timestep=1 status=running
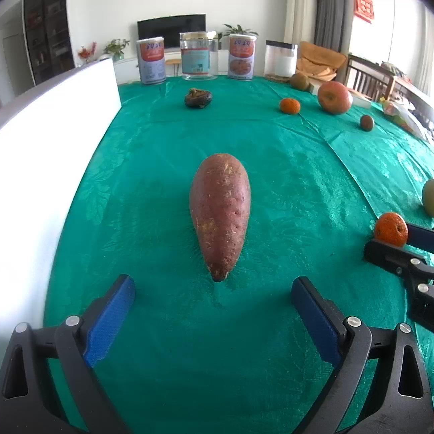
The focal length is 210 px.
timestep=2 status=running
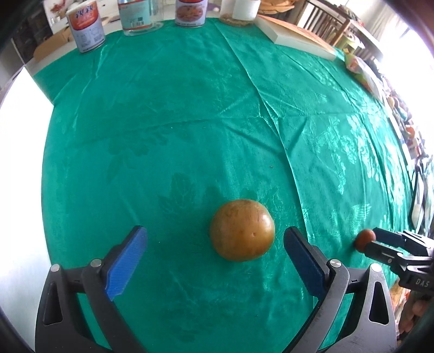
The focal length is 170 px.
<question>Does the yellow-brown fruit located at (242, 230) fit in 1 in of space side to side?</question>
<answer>Nope.</answer>
